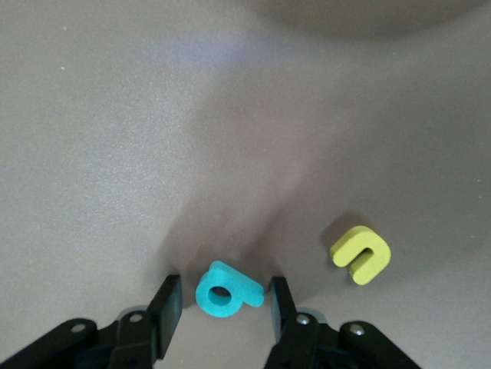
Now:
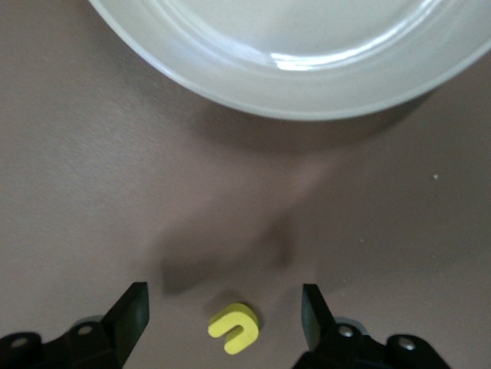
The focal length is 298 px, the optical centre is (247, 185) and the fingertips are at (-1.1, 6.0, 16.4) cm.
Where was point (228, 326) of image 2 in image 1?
[355, 251]
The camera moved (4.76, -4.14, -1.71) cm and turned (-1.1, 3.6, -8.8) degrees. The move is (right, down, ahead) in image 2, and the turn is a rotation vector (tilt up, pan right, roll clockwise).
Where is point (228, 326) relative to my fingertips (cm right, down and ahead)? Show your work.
Same point in image 1: (355, 251)
Lens distortion: small
Corrected for the turn = (355, 251) rotated by (1.1, -3.6, 8.8) degrees = (323, 258)
Disparity in x = 323 - 228 = 95 px
Pixels from centre = 323 - 247 = 76 px
Depth = (focal length * move right - pixels from centre * move ahead) / disparity = (298 * 4.76 - 76 * (-1.71)) / 95 = (1418.48 - (-129.96)) / 95 = 1548.44 / 95 = 16.3 cm
Right of the camera = (x - centre x) * depth / focal length = (228 - 247) * 16.3 / 298 = -1.0 cm
Down from the camera = (y - centre y) * depth / focal length = (326 - 185) * 16.3 / 298 = 7.7 cm
Offset = (right, down, depth) - fingertips = (-1.0, 7.7, 16.3) - (-1.1, 6.0, 16.4) = (0.1, 1.7, -0.1) cm
Between the fingers? maybe
